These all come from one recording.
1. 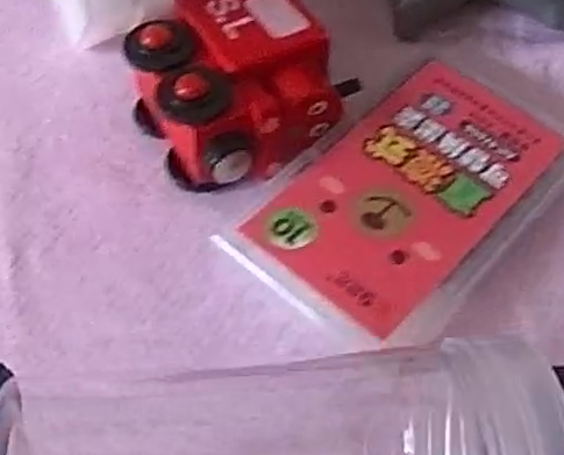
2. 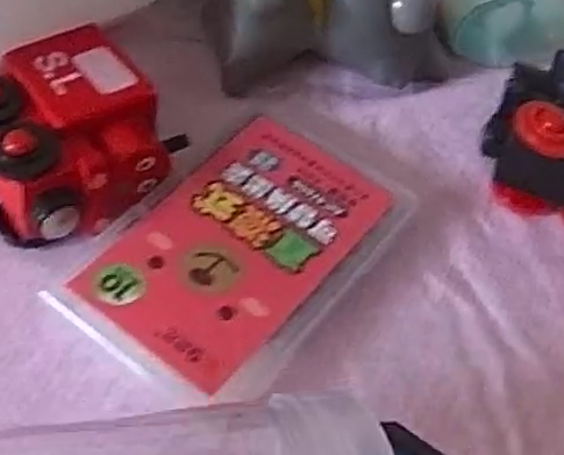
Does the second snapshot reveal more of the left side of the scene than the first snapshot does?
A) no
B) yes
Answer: A
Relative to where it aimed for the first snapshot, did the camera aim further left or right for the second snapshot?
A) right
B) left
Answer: A
